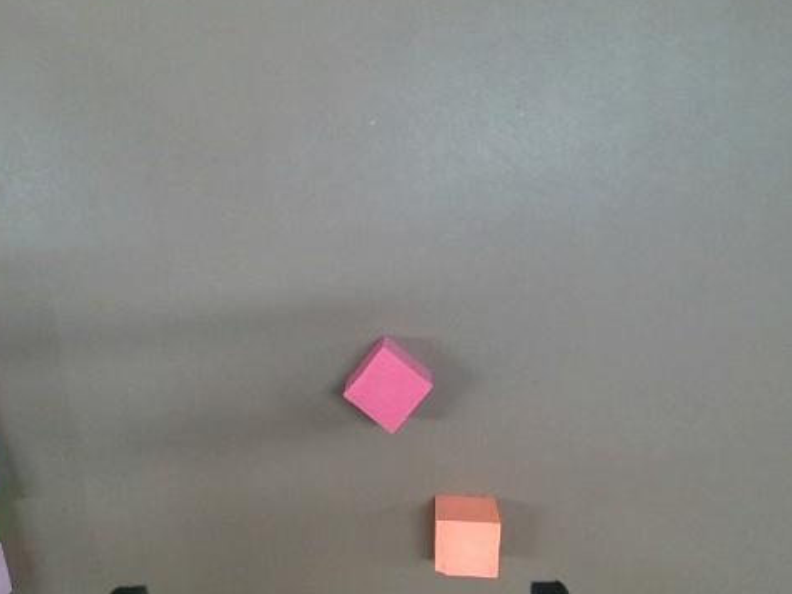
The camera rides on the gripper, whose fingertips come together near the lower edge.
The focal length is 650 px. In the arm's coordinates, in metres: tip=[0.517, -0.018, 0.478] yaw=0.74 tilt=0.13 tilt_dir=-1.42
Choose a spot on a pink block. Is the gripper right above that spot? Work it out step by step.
Pink block: at (390, 379)
Where the gripper would land: (404, 308)
Offset right in the image ≈ -0.010 m
Offset up in the image ≈ -0.057 m
Image right, in the arm's axes = (cos(yaw), sin(yaw)) = (cos(0.74), sin(0.74)) = (0.738, 0.674)
Image up, in the arm's axes = (-sin(yaw), cos(yaw)) = (-0.674, 0.738)
Move = offset right × image right + offset up × image up = -0.010 × (0.738, 0.674) + (-0.057) × (-0.674, 0.738) = (0.031, -0.049) m
Goal = tip + move = (0.517, -0.018) + (0.031, -0.049) = (0.548, -0.067) m
Length of the move = √(0.031² + (-0.049)²) = 0.058 m
Lined up (within 0.02 m)? 0.058 ≥ 0.02, so no
